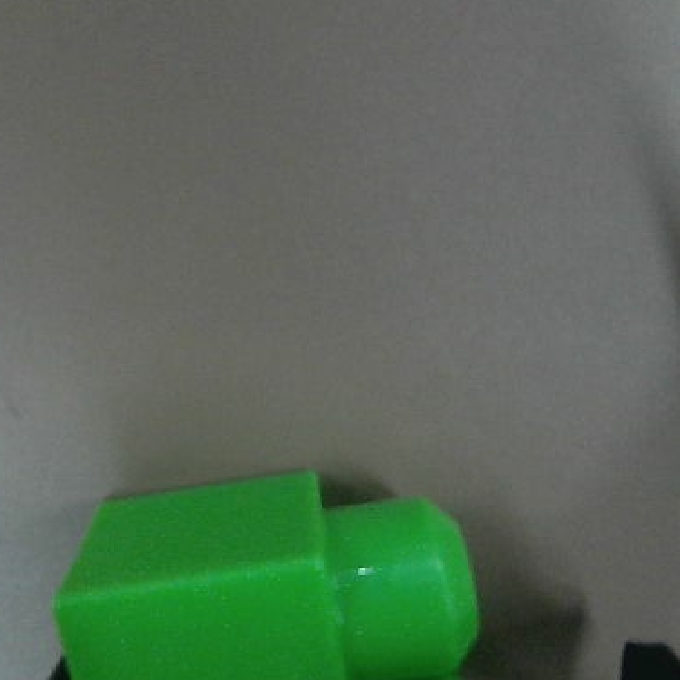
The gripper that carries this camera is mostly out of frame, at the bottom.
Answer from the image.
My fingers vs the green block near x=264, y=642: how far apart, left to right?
left 1.6 centimeters
